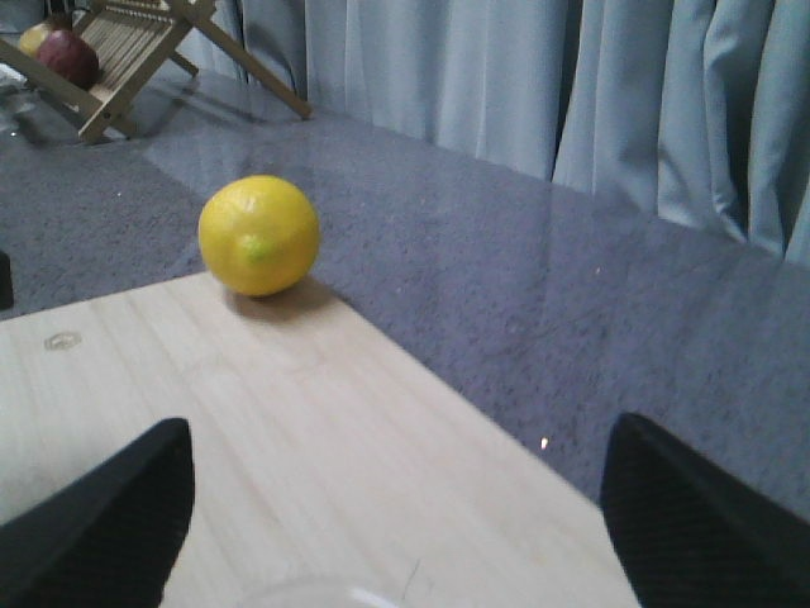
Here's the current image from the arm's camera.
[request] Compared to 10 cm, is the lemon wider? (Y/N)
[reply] N
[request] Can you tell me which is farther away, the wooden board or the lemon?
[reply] the lemon
